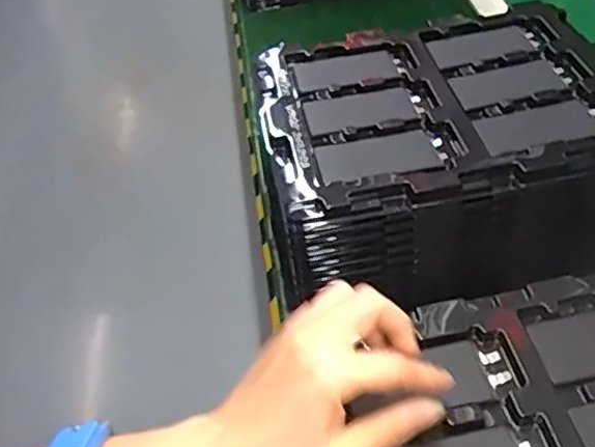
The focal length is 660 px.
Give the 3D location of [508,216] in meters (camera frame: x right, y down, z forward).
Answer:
(0.147, -0.005, 0.453)

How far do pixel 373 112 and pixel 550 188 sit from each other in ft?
0.460

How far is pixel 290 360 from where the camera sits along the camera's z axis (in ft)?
1.112

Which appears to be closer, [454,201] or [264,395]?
[264,395]

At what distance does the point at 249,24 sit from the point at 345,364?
2.176ft

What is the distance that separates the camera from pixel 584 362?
387mm

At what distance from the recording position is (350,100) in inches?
20.15

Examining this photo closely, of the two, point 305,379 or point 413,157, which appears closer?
point 305,379

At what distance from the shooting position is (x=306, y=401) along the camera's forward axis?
12.85 inches

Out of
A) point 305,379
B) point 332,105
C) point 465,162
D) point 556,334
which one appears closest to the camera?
point 305,379

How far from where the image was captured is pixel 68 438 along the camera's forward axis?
0.364m

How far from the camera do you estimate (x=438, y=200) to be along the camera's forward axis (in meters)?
0.437

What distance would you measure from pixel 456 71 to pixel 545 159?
12.7 centimetres

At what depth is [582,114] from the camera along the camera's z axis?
473 millimetres

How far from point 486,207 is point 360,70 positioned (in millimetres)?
177

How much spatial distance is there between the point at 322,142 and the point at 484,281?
0.160 metres

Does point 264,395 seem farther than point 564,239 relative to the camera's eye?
No

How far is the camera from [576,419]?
0.365 meters

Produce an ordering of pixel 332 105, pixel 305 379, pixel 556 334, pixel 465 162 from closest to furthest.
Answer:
pixel 305 379 → pixel 556 334 → pixel 465 162 → pixel 332 105

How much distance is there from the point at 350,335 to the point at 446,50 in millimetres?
306

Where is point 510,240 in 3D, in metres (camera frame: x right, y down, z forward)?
(0.153, 0.012, 0.469)

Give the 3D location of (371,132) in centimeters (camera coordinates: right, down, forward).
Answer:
(5.5, -6.7, 48.2)

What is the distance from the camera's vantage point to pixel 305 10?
0.898 meters
